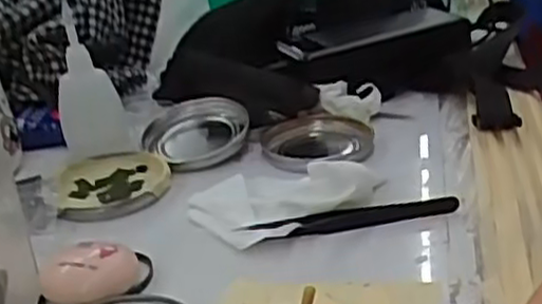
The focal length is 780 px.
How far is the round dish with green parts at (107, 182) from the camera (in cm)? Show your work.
Edges: (56, 192), (171, 178)
Real span ~ 7.7 cm
Span in the image = sqrt((171 - 56)**2 + (192 - 178)**2) = 116 px
Distance = focal length * real span / span in the image = 780 * 7.7 / 116 = 51.8 cm
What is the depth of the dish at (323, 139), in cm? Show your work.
Edges: (261, 151), (373, 130)
Real span ~ 8.1 cm
Span in the image = sqrt((373 - 261)**2 + (151 - 130)**2) = 114 px
Distance = focal length * real span / span in the image = 780 * 8.1 / 114 = 55.4 cm
